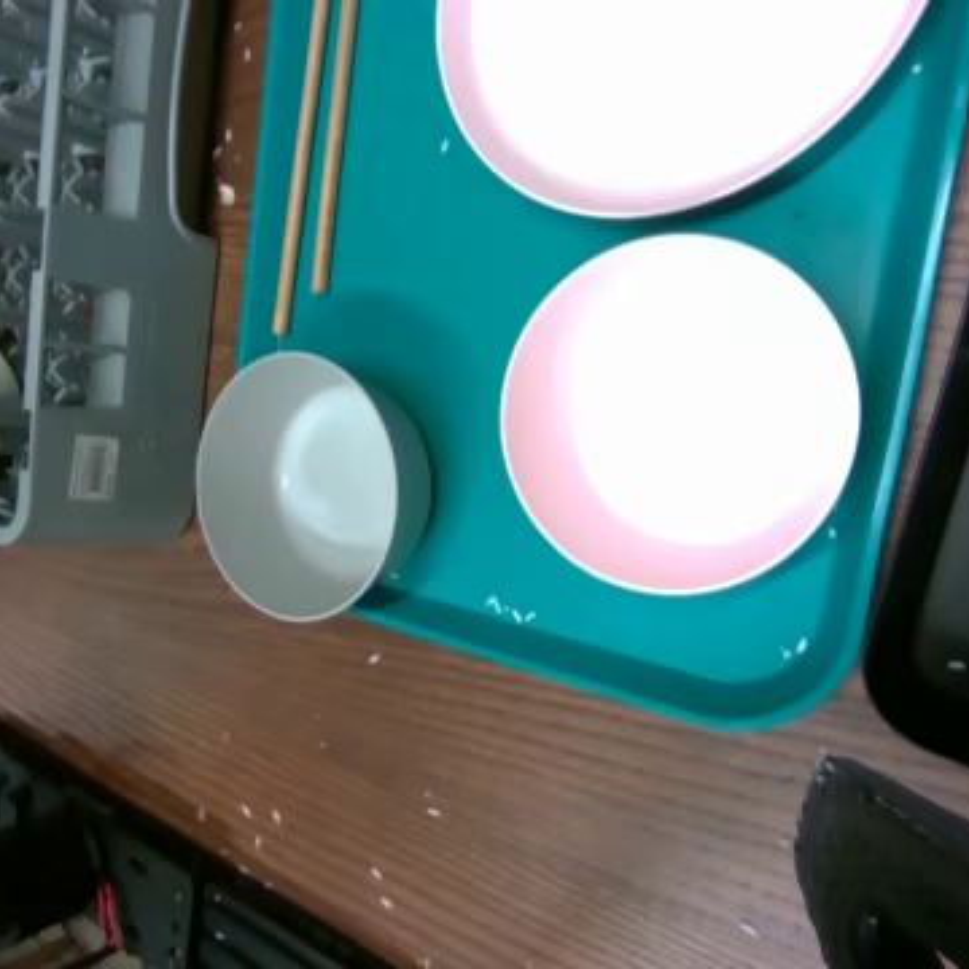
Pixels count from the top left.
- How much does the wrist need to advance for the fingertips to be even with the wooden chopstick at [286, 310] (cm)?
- 37.1 cm
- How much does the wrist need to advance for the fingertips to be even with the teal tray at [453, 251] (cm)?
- 32.7 cm
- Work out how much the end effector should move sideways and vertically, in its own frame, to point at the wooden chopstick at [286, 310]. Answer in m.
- 0.049 m left, then 0.036 m down
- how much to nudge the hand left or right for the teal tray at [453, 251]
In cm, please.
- 3.2 cm right
